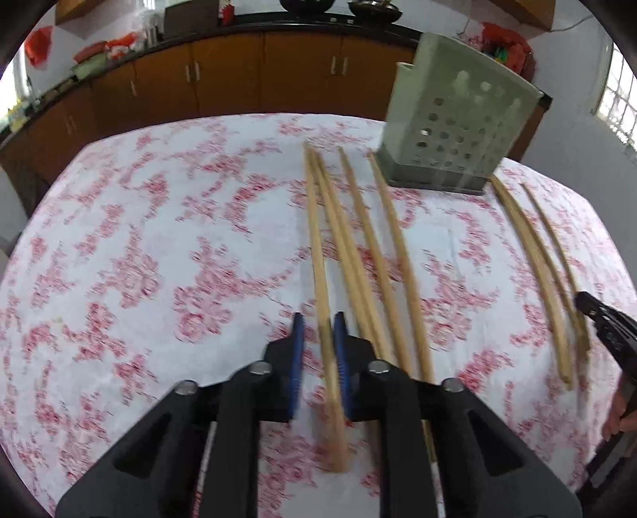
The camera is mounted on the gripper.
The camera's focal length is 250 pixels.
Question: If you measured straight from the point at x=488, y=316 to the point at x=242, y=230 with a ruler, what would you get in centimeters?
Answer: about 18.4cm

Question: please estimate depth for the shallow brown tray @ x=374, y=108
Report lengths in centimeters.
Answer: not in this picture

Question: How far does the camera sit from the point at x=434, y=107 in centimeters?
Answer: about 14.4cm

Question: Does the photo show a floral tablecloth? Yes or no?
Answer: yes

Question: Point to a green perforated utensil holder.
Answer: x=454, y=120

